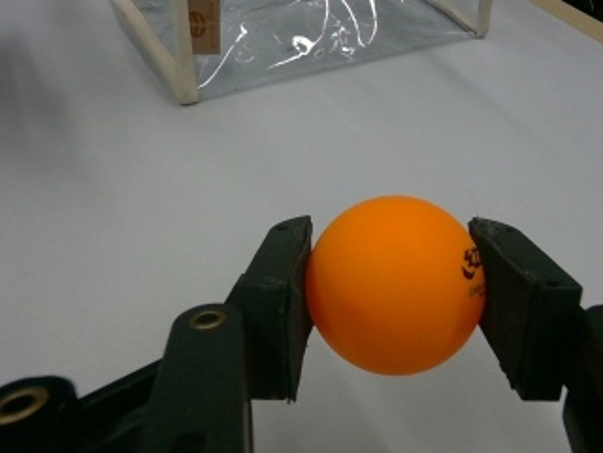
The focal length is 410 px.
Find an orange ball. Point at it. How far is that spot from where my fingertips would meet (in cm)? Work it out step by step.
Where the fingertips would meet: pixel (389, 250), depth ≈ 11.2 cm
Orange ball: pixel (394, 280), depth ≈ 6.8 cm
Forward = object depth − fingertip depth = 6.8 − 11.2 = -4.4 cm
Right of the fingertips ≈ -0.3 cm
Down from the fingertips ≈ 0.2 cm
Straight-line distance = √(forward² + right² + down²) = √((-4.4)² + (-0.3)² + 0.2²) = 4.4 cm
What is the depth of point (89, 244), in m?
0.174
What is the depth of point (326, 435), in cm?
13.7
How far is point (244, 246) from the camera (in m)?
0.182
